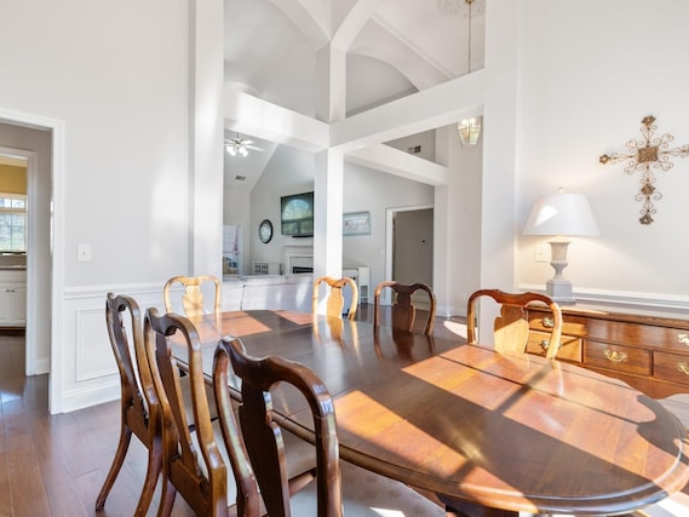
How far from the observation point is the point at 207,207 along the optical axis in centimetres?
312

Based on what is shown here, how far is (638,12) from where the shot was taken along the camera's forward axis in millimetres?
2099

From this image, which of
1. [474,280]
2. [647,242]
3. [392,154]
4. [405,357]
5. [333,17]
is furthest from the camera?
[474,280]

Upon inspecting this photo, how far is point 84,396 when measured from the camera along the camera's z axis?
260 centimetres

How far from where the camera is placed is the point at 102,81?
266 cm

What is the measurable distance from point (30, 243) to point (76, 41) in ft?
5.92

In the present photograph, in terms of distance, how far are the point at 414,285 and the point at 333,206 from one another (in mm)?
2331

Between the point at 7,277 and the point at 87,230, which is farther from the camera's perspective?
the point at 7,277

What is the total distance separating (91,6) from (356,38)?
116 inches

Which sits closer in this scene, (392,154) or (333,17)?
(333,17)

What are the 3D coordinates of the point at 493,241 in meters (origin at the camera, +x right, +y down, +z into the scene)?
(1.09, -0.12, 2.56)

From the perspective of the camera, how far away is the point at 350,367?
1294 millimetres

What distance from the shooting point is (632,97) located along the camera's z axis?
212 centimetres

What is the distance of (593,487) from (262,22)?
6155 mm

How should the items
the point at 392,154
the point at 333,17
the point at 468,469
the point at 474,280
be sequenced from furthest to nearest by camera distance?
the point at 474,280 → the point at 392,154 → the point at 333,17 → the point at 468,469

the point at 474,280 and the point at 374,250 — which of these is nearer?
the point at 474,280

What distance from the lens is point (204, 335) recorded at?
1785 millimetres

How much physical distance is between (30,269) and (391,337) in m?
3.42

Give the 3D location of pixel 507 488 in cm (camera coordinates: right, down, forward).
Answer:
(30, 42, 64)

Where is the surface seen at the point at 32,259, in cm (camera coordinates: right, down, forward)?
(-282, 1, 319)

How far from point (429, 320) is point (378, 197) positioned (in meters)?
5.62

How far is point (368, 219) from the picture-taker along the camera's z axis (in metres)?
7.45

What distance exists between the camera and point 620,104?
2169 mm
